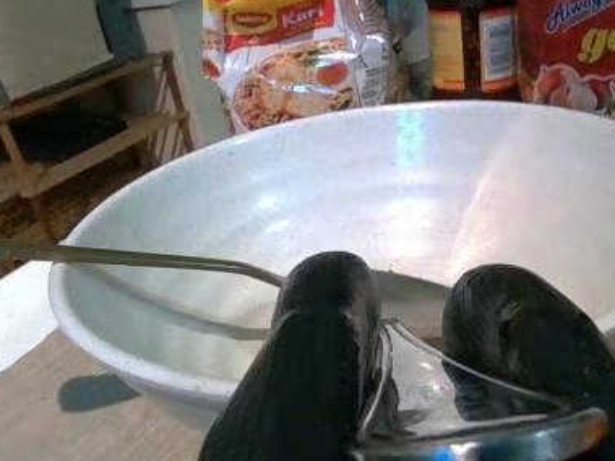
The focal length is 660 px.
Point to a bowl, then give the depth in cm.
column 398, row 223, 23.7 cm
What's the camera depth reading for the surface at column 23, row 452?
20.6 cm
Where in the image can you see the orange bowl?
No orange bowl in view
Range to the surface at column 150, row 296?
19.1 cm
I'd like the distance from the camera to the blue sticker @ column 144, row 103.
Not in this picture
